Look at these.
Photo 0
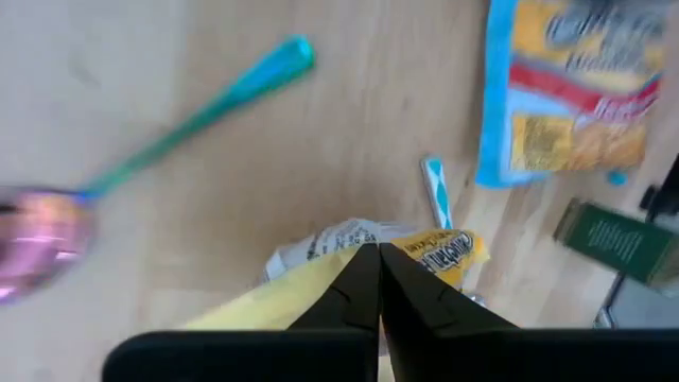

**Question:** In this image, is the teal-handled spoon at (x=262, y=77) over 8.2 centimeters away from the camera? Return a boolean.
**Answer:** True

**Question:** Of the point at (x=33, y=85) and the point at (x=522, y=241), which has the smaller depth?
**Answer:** The point at (x=33, y=85).

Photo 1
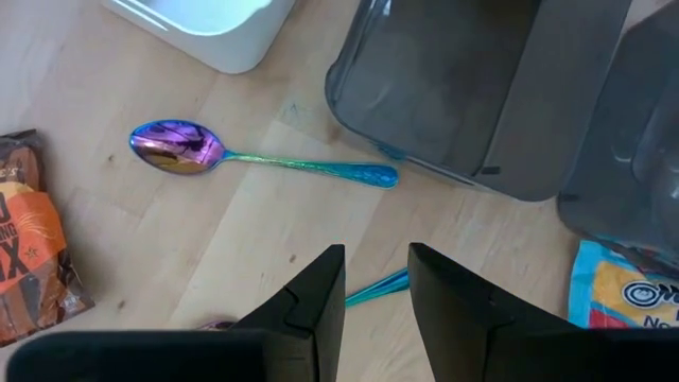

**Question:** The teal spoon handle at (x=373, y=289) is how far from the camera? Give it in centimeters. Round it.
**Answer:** 25 centimeters.

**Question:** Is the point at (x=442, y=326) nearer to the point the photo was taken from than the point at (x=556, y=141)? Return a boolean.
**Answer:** True

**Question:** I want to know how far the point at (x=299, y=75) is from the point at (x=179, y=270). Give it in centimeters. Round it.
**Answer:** 16 centimeters.

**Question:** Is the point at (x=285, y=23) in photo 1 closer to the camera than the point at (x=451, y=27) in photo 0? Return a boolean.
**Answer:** False

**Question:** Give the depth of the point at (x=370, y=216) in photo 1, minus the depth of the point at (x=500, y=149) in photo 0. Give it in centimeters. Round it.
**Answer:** 4 centimeters.

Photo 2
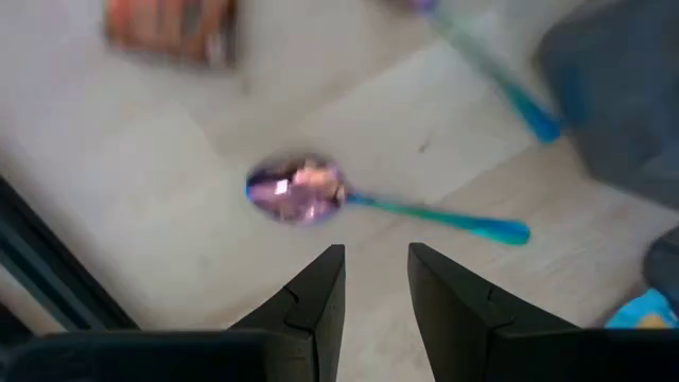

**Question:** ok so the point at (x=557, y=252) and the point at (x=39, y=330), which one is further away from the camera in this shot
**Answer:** The point at (x=557, y=252).

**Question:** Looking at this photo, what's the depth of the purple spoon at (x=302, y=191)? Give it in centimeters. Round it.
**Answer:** 22 centimeters.

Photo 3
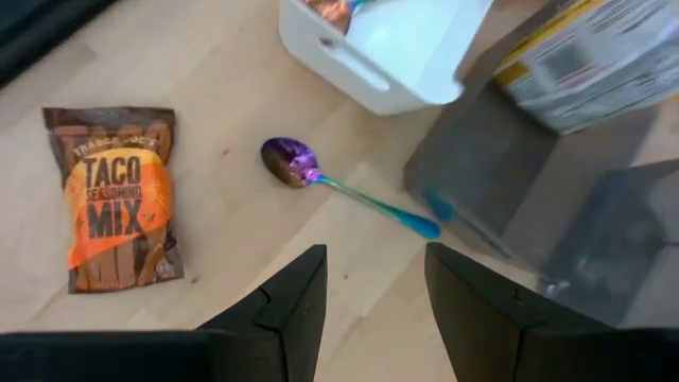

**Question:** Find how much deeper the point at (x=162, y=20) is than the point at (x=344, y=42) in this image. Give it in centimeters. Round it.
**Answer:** 4 centimeters.

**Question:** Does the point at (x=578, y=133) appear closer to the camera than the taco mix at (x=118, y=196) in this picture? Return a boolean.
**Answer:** False

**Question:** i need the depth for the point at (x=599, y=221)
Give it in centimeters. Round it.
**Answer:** 37 centimeters.

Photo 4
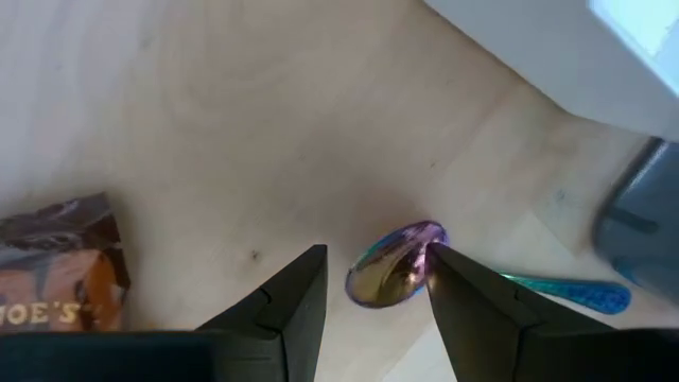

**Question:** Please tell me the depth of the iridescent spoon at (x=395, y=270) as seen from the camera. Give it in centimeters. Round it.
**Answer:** 11 centimeters.

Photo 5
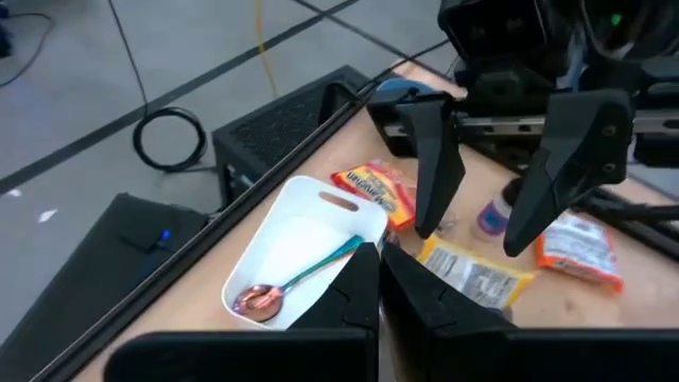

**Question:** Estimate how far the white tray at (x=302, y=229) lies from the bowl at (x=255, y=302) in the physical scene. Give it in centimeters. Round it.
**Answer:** 13 centimeters.

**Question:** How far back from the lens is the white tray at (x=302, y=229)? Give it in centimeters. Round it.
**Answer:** 49 centimeters.

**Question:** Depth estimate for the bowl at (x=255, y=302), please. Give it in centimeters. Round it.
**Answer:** 39 centimeters.

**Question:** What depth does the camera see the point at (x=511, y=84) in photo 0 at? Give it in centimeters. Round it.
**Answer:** 21 centimeters.

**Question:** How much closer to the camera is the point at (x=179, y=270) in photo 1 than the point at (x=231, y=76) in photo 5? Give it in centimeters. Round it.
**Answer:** 183 centimeters.

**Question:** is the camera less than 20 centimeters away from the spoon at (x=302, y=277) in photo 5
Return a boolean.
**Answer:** False

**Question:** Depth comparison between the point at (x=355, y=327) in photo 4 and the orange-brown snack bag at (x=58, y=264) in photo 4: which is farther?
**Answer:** The point at (x=355, y=327) in photo 4.

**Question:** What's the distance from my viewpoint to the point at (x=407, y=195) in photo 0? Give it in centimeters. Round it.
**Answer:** 24 centimeters.

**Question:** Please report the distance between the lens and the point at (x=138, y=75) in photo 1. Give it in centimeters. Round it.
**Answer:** 23 centimeters.

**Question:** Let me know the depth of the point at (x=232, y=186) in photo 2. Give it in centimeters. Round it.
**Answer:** 22 centimeters.

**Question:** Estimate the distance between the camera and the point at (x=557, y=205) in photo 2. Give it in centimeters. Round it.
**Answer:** 25 centimeters.

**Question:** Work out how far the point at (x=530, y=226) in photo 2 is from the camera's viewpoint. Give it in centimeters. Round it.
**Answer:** 25 centimeters.

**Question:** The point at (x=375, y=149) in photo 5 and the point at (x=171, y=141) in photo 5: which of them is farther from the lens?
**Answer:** The point at (x=171, y=141) in photo 5.

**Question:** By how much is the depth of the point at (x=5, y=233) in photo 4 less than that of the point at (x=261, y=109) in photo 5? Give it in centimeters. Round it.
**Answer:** 96 centimeters.

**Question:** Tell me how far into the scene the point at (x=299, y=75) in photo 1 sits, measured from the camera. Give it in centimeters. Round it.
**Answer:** 24 centimeters.

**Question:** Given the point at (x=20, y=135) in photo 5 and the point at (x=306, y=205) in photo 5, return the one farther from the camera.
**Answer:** The point at (x=20, y=135) in photo 5.

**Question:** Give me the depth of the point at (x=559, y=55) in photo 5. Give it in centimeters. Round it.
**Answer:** 17 centimeters.

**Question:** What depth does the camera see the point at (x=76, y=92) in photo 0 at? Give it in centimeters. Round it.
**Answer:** 15 centimeters.

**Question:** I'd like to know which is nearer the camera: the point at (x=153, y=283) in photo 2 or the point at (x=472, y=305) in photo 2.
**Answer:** The point at (x=472, y=305) in photo 2.

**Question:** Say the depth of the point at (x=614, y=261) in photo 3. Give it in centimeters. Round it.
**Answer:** 38 centimeters.

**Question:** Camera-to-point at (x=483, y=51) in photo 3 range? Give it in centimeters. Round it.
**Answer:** 33 centimeters.

